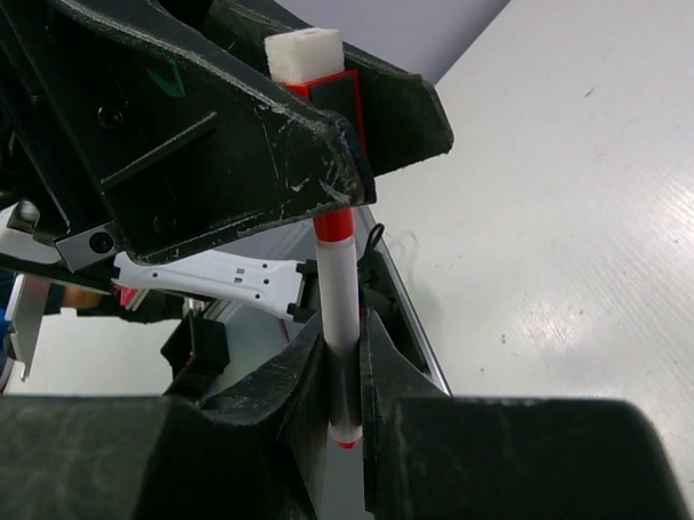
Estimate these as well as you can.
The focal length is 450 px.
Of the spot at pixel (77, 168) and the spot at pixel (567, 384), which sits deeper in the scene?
My answer is the spot at pixel (567, 384).
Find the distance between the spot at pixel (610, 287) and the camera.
Around 15.8 inches.
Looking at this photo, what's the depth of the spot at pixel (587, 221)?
17.1 inches or so.
